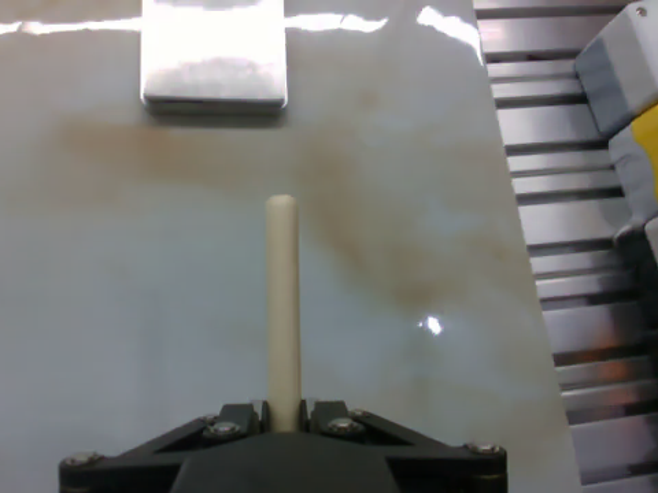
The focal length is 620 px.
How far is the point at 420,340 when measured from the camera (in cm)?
43.4

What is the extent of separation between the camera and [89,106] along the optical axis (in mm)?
432

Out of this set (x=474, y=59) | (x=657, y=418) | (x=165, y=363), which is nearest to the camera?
(x=165, y=363)

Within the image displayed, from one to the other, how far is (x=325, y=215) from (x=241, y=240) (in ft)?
0.206

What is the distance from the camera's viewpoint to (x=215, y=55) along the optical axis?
17.31 inches

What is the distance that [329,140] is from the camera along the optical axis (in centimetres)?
45.8

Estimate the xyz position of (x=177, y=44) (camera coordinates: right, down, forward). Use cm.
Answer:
(-10.8, -14.4, 43.6)

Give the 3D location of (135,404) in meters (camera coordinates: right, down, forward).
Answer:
(-0.123, 0.101, 0.390)

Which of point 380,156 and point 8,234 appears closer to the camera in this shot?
point 8,234

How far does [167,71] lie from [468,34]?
0.786 feet

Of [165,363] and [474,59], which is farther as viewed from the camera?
[474,59]

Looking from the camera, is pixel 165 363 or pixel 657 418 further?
pixel 657 418

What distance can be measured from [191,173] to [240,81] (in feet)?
0.245

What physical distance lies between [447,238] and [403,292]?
53 millimetres

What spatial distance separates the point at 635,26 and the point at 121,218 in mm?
382

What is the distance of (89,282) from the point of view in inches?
15.85

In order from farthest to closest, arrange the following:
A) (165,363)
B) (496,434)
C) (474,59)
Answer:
(474,59)
(496,434)
(165,363)

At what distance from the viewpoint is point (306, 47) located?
47.3 centimetres

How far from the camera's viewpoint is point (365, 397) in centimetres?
41.7

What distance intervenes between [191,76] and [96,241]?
0.133 metres

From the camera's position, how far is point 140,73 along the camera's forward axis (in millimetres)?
444

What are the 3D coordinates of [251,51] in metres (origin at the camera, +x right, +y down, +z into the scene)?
(-0.056, -0.142, 0.446)

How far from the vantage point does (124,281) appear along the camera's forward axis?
1.335 ft
